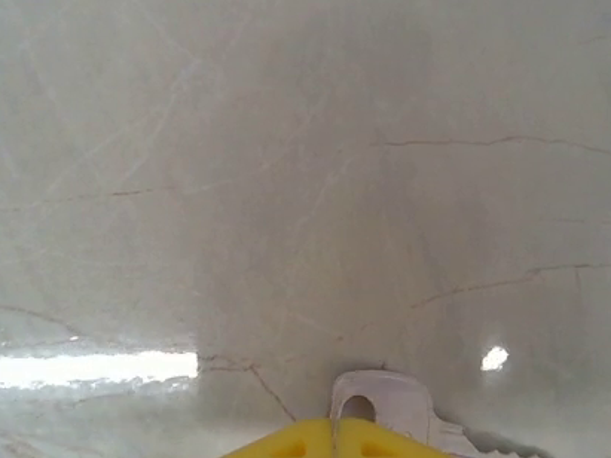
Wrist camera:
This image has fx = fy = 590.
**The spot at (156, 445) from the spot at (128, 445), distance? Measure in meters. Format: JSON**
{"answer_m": 0.005}

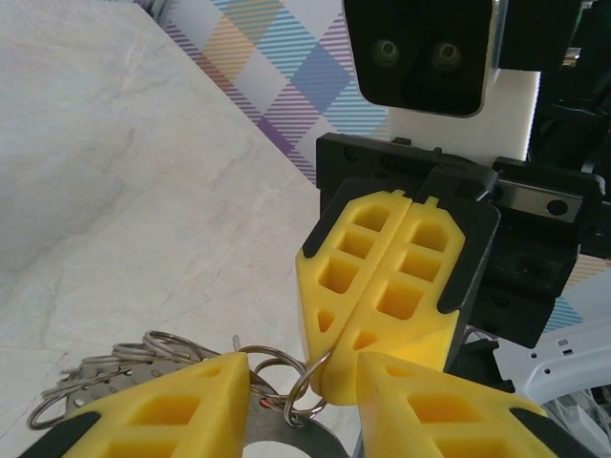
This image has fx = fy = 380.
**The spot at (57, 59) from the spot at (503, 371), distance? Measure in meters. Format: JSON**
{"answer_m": 0.646}

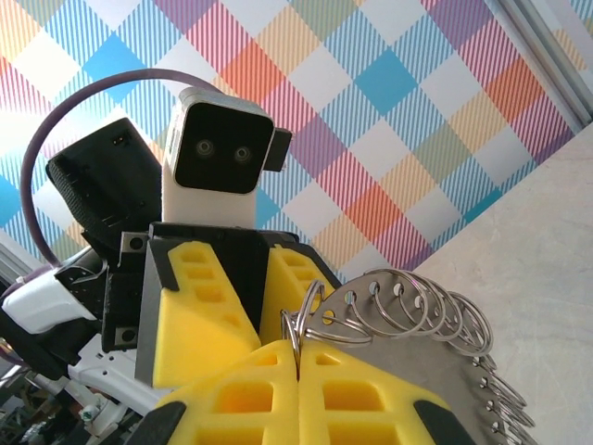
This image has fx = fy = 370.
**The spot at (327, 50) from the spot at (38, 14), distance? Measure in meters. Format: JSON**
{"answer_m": 0.508}

